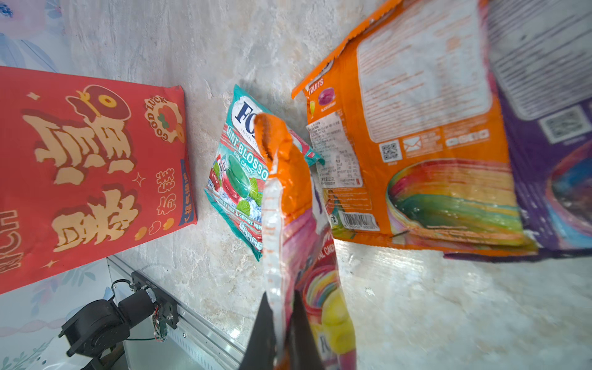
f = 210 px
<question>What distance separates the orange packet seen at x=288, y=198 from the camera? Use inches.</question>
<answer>3.1 inches from the camera.</answer>
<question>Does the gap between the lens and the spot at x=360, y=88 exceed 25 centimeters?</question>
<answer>no</answer>
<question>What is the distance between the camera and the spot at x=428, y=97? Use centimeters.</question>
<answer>It's 11.2 centimeters away.</answer>
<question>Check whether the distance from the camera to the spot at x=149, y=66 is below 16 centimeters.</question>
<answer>no</answer>
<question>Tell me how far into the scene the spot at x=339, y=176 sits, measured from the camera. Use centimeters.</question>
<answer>Estimated at 18.0 centimeters.</answer>
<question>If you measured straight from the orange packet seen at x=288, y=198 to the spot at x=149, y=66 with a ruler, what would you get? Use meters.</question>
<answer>My estimate is 0.392 meters.</answer>
